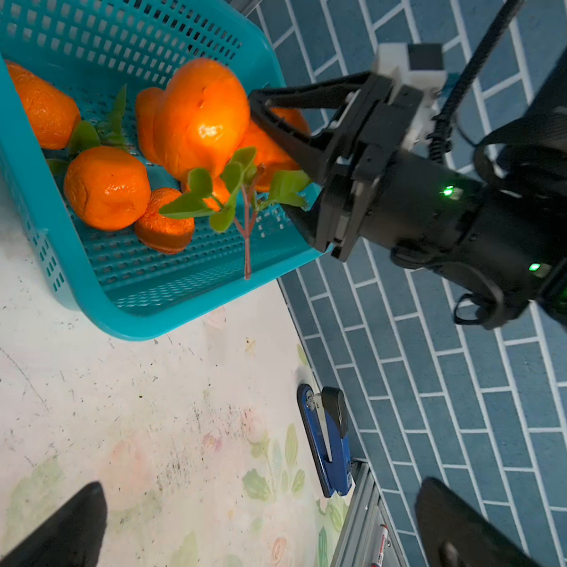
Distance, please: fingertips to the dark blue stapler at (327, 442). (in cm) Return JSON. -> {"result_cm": 42.1}
